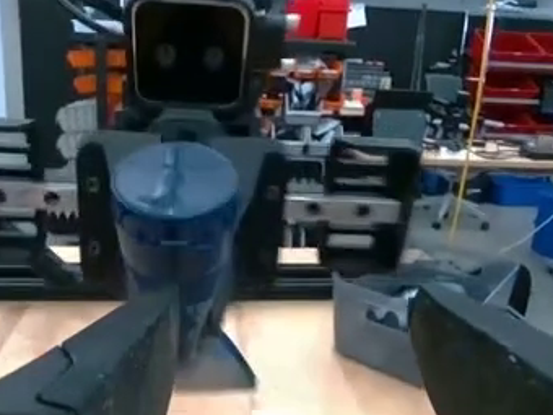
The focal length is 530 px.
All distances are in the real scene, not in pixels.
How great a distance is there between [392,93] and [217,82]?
208.3 centimetres

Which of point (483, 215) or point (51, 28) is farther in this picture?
point (51, 28)

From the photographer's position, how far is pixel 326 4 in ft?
7.32

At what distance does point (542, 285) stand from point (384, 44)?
104.39 inches

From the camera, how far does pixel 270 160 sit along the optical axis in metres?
0.19

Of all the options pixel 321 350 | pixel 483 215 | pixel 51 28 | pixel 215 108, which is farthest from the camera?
pixel 51 28

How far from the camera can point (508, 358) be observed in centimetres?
7.4

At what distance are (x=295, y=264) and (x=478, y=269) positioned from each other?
0.765 ft

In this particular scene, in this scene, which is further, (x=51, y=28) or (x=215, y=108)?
(x=51, y=28)

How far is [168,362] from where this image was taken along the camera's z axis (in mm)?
92

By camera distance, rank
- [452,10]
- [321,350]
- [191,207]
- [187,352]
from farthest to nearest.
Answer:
[452,10] → [321,350] → [187,352] → [191,207]

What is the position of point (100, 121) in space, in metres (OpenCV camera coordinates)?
(-0.908, -0.442, 2.641)

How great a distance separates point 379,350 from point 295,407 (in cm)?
10.5

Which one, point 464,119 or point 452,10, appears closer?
point 464,119

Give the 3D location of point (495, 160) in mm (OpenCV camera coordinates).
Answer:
(937, -203, 2326)

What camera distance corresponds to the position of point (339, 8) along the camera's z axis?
87.97 inches

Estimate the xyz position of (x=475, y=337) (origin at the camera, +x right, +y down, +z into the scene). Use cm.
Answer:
(3.0, 2.0, 8.2)

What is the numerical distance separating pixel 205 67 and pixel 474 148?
2.54 m

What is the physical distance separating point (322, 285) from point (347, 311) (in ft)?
0.48

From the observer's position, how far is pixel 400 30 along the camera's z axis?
187.90 inches

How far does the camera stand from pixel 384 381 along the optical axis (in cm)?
49.3

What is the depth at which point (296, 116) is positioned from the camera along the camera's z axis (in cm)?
220.6

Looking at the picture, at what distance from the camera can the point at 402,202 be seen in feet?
0.69
